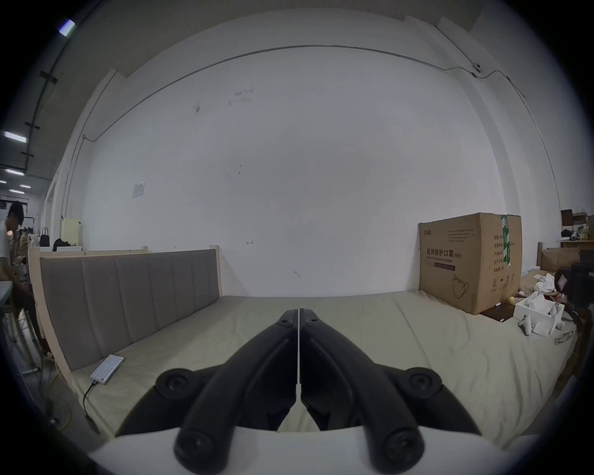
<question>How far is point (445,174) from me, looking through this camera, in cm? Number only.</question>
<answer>107.8</answer>
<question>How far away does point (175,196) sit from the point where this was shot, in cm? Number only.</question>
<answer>129.2</answer>
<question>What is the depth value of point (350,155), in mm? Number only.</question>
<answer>1164</answer>
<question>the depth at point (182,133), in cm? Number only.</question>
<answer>131.3</answer>
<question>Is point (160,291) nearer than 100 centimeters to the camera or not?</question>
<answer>Yes</answer>
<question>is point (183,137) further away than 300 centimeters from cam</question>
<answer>No</answer>
